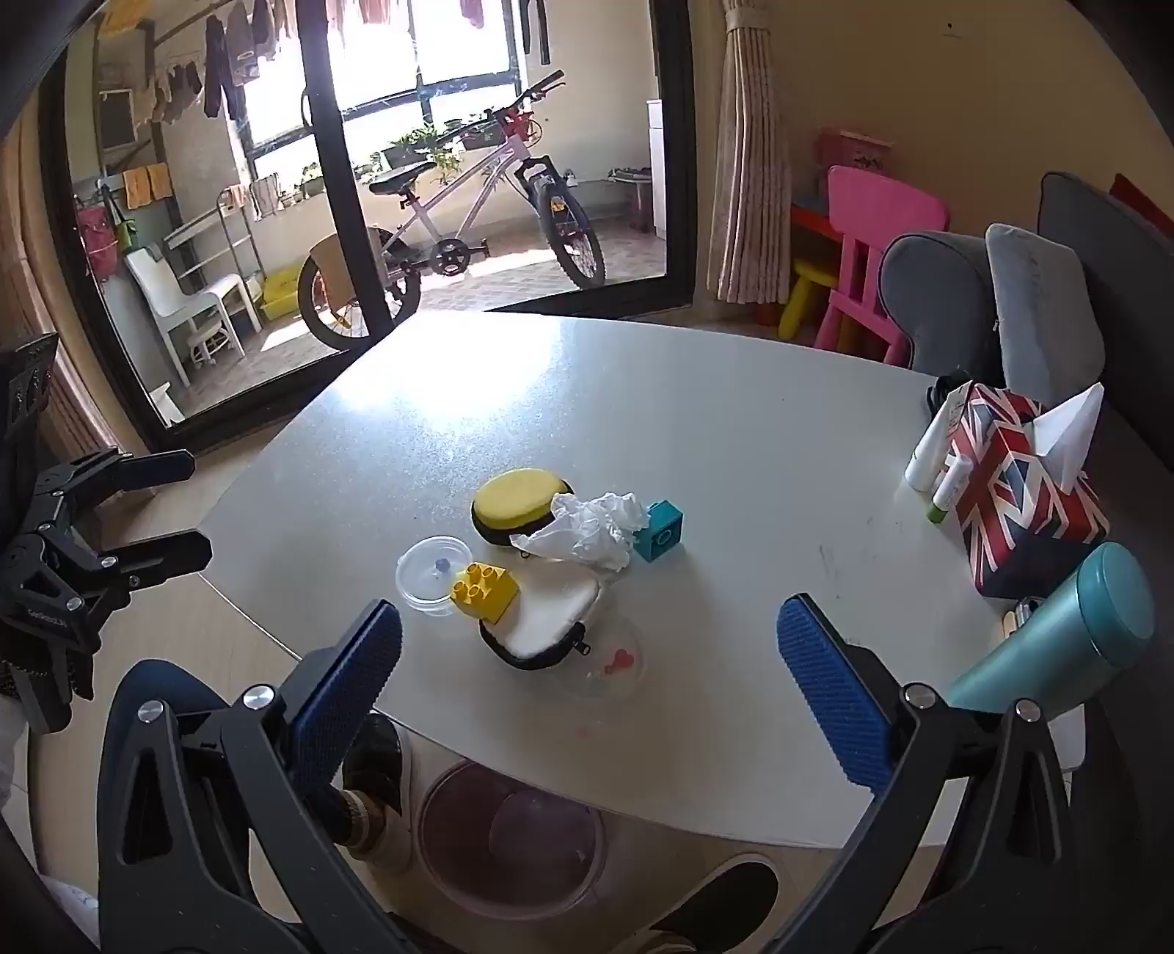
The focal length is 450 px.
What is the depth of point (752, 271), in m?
1.27
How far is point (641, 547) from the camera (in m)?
0.32
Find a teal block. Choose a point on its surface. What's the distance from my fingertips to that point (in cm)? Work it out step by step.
Where the fingertips would meet: at (591, 600), depth ~ 12.9 cm
Teal block: at (662, 534), depth ~ 31.1 cm
Ahead = object depth - fingertip depth = 31.1 - 12.9 = 18.2 cm
Right of the fingertips ~ 5.1 cm
Down from the fingertips ~ 0.4 cm
Total distance = sqrt(ahead**2 + right**2 + down**2) = sqrt(18.2**2 + 5.1**2 + 0.4**2) = 18.9 cm
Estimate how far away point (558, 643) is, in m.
0.24
